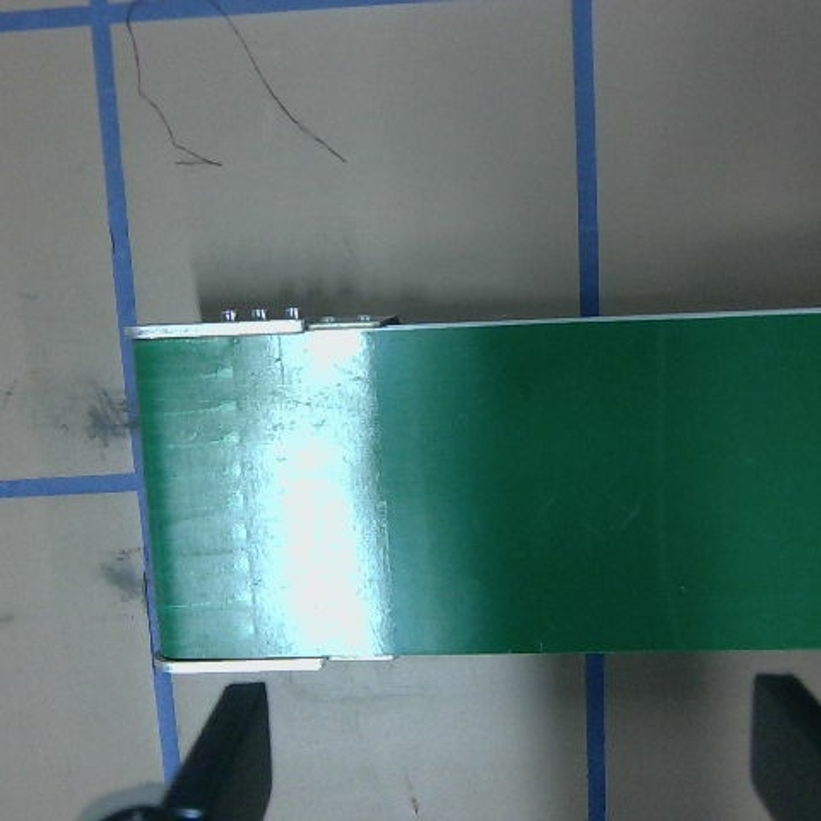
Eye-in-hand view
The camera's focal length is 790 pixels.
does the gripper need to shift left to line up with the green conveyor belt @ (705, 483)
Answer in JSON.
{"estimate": false}
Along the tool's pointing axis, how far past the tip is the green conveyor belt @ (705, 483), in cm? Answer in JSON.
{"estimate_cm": 19.2}
